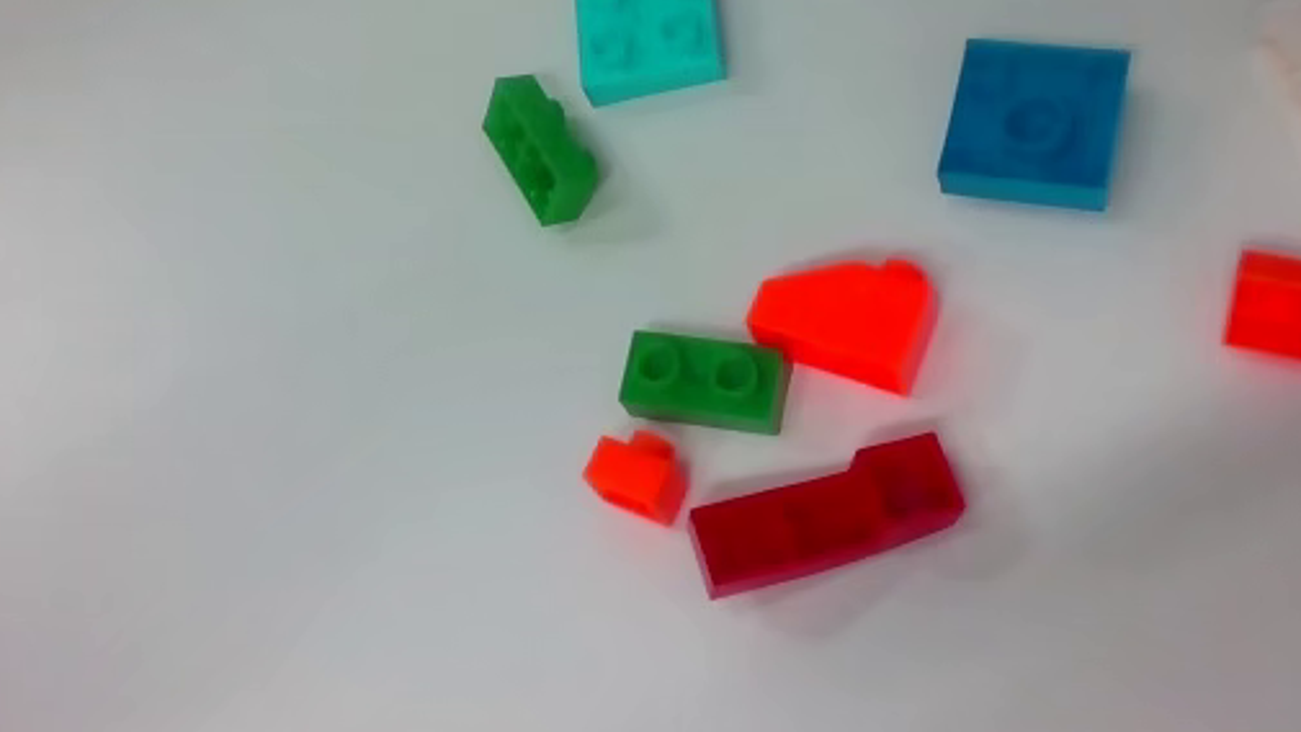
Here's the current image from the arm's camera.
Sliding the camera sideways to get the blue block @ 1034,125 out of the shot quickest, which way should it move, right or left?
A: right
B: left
B
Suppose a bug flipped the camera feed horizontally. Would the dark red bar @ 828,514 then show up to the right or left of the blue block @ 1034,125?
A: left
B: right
B
